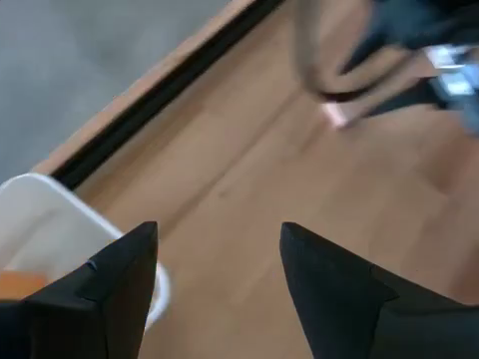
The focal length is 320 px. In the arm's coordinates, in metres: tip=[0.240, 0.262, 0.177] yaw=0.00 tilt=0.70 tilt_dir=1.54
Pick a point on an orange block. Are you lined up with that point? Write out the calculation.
Orange block: pixel (23, 284)
Where the gripper would land if lowered vertically: (200, 278)
Error right in the image ~ -0.150 m
Error up in the image ~ -0.008 m
Image right, in the arm's axes = (cos(yaw), sin(yaw)) = (cos(0.00), sin(0.00)) = (1.000, 0.000)
Image up, in the arm's axes = (-sin(yaw), cos(yaw)) = (0.000, 1.000)
Move = error right * image right + error up * image up = -0.150 * (1.000, 0.000) + (-0.008) * (0.000, 1.000) = (-0.150, -0.008) m
Target = tip + move = (0.240, 0.262) + (-0.150, -0.008) = (0.090, 0.254) m
Distance to move = sqrt((-0.150)**2 + (-0.008)**2) = 0.150 m
Lined up (within 0.02 m)? 0.150 >= 0.02, so no
